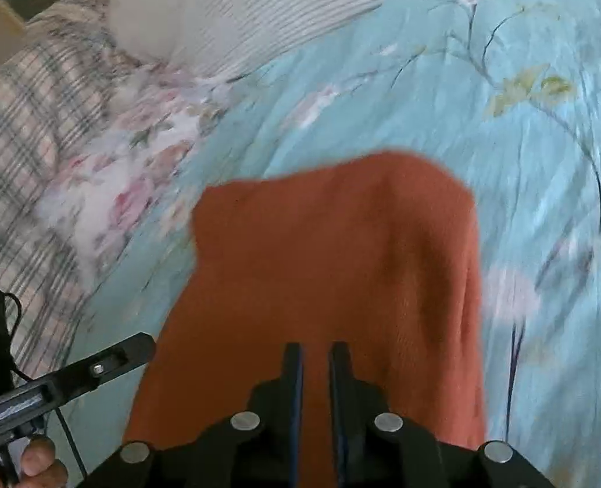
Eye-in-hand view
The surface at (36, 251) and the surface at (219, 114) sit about 40.5 cm from each other.
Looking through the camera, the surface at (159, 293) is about 37.0 cm away.
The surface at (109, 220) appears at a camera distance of 53.8 cm.
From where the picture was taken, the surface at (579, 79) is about 17.3 cm away.
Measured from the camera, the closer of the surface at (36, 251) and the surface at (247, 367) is the surface at (247, 367).
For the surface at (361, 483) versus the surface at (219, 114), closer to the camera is the surface at (361, 483).
